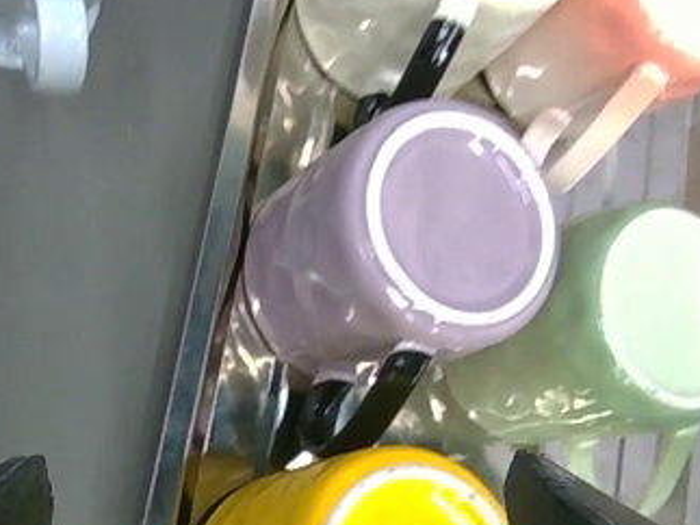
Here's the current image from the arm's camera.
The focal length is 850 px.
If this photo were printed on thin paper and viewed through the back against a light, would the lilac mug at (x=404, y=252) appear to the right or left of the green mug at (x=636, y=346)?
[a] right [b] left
[a] right
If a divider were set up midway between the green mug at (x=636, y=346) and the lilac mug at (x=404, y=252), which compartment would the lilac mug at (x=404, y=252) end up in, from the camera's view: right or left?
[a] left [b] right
[a] left
